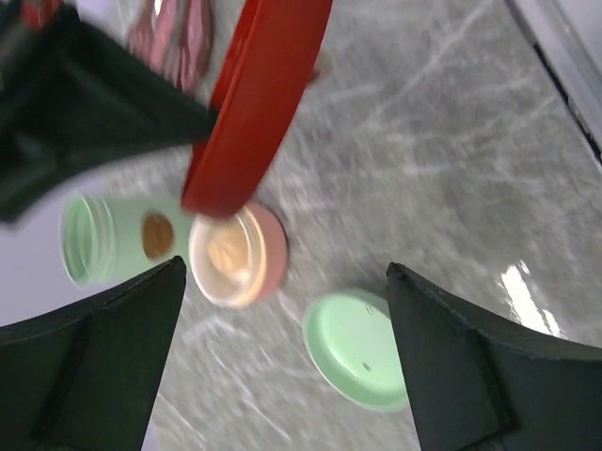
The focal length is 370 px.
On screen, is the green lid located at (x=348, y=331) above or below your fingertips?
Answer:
In the photo, the green lid located at (x=348, y=331) is below the fingertips.
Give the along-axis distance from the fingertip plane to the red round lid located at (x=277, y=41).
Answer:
Around 0.069m to go.
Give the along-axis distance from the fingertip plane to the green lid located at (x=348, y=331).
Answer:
Around 0.065m to go.
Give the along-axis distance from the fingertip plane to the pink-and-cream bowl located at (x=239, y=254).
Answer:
Around 0.157m to go.
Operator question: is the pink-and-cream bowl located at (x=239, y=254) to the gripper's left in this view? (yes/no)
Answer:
Yes.
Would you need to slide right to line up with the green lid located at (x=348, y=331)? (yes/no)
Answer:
Yes.
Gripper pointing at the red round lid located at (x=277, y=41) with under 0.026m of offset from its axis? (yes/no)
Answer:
No.
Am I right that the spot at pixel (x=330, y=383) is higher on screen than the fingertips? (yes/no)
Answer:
No.
